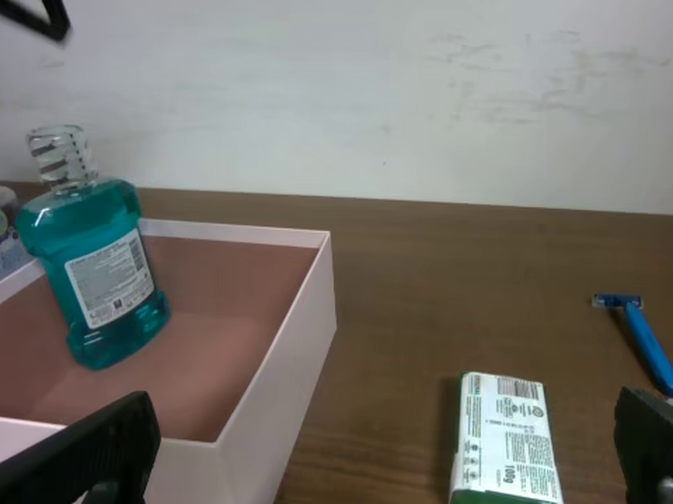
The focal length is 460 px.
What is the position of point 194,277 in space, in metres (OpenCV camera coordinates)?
(-0.119, 0.022, 0.397)

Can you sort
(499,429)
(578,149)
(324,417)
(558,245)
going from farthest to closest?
1. (578,149)
2. (558,245)
3. (324,417)
4. (499,429)

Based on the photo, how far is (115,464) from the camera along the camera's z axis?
85 millimetres

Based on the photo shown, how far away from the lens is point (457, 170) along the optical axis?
598mm

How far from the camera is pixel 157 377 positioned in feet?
1.163

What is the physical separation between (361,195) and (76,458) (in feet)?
1.916

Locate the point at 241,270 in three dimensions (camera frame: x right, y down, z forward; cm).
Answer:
(-7.6, 1.6, 38.1)

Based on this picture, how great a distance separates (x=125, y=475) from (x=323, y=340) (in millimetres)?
264

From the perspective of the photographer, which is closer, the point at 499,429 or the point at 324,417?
the point at 499,429

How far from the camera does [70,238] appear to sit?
0.317m

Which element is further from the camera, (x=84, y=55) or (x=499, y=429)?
(x=84, y=55)

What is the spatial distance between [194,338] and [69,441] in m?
0.328

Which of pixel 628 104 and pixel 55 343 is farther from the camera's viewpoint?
pixel 628 104

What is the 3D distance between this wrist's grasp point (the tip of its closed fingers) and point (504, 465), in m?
0.185

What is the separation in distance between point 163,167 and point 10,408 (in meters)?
0.432

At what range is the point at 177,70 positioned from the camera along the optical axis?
2.004ft

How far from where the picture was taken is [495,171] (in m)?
0.588

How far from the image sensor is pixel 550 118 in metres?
0.543

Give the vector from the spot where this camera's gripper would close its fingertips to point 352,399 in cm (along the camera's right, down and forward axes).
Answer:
(0.4, 7.0, 22.9)

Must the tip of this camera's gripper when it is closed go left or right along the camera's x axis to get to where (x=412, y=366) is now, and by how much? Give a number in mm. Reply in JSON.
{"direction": "right", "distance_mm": 52}

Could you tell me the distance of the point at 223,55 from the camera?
1.933 feet

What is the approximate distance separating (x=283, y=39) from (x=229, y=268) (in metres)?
0.331

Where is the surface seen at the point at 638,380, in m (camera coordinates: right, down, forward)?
(0.225, 0.096, 0.319)

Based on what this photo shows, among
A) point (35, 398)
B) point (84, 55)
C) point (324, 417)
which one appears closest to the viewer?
point (324, 417)

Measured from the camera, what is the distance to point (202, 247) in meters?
0.376

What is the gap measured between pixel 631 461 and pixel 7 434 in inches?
9.49

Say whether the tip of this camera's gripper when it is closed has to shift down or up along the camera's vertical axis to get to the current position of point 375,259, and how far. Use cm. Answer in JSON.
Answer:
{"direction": "up", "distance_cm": 2.6}
